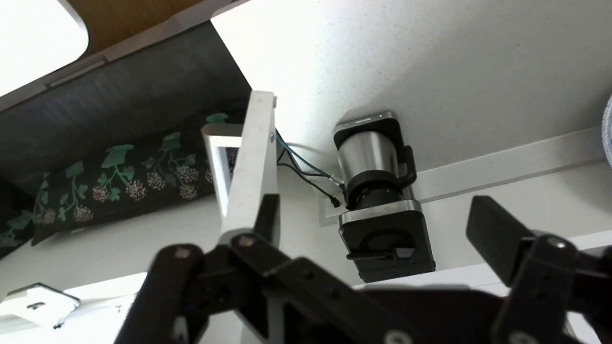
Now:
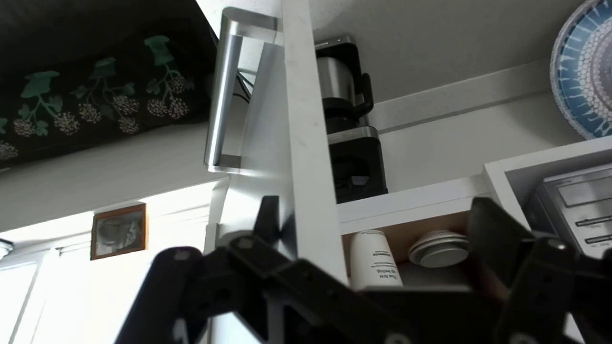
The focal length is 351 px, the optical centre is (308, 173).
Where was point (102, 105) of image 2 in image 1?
[167, 174]
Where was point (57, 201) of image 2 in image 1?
[120, 261]
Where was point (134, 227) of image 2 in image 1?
hidden
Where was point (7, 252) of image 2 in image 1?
[74, 308]
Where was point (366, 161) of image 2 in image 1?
[411, 234]
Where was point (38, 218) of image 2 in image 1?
[103, 276]
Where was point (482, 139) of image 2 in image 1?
[535, 209]
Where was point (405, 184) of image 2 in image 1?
[454, 255]
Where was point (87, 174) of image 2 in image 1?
[148, 236]
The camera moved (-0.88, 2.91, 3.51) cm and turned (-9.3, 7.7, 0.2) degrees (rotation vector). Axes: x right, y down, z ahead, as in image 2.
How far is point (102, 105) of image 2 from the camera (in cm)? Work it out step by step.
Match in image 1: (167, 174)
Lens distortion: small
With the camera's turn undone = (167, 174) rotated by (9.3, -7.7, -0.2) degrees = (106, 115)
Shift in y = 115 - 105 = 10 px
Pixels from centre = 115 - 173 = -58 px
Depth = (focal length × move down - pixels from centre × move ahead) / shift = (351 × 2.91 - (-58) × 3.51) / 10 = (1021.41 - (-203.58)) / 10 = 1224.99 / 10 = 122.5 cm
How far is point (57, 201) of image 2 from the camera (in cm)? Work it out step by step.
Match in image 1: (120, 261)
Lens distortion: small
With the camera's turn undone = (120, 261) rotated by (9.3, -7.7, -0.2) degrees = (61, 208)
Shift in y = 208 - 201 = 7 px, too small to triangulate
Depth by eye ≈ 125.8 cm
